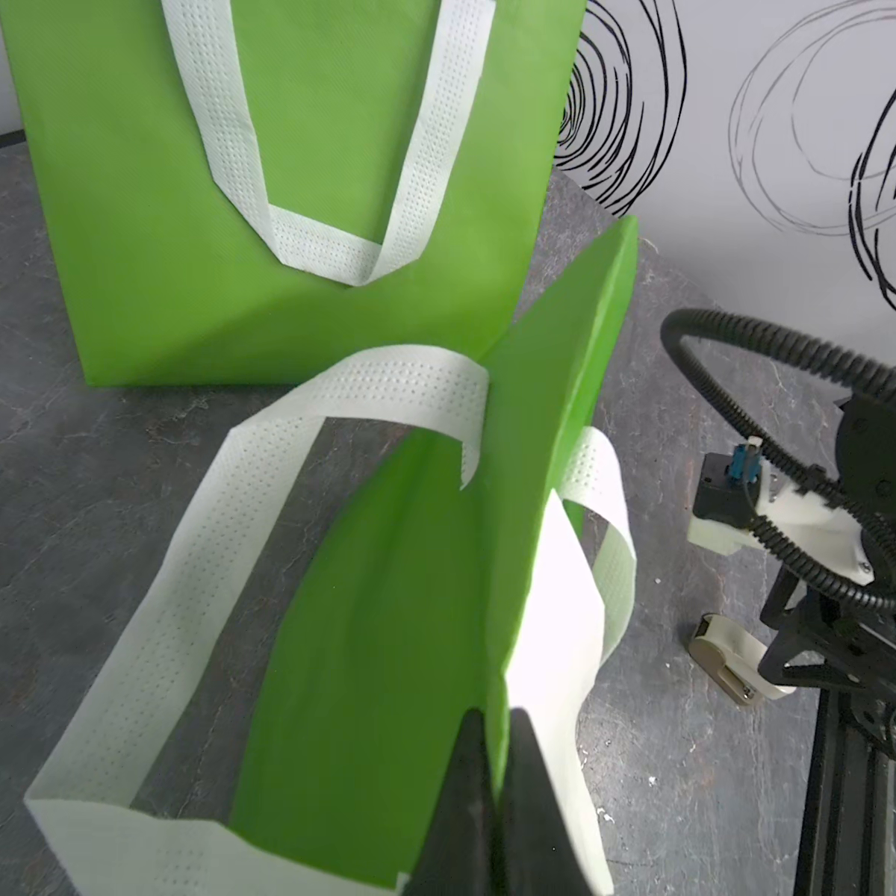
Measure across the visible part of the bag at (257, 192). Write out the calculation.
Physical size ≈ 23.8 cm
Edges: (40, 192), (545, 192)
Apparent size = 545 - 40 = 505 px
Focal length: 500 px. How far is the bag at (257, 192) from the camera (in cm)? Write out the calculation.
Distance from the camera = focal length · physical size / apparent size = 500 · 23.8 / 505 = 23.6 cm
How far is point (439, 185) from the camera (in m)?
0.259
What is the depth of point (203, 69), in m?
0.205
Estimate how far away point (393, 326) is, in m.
0.304
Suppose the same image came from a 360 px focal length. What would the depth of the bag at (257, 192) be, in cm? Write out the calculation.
Distance from the camera = focal length · physical size / apparent size = 360 · 23.8 / 505 = 17.0 cm
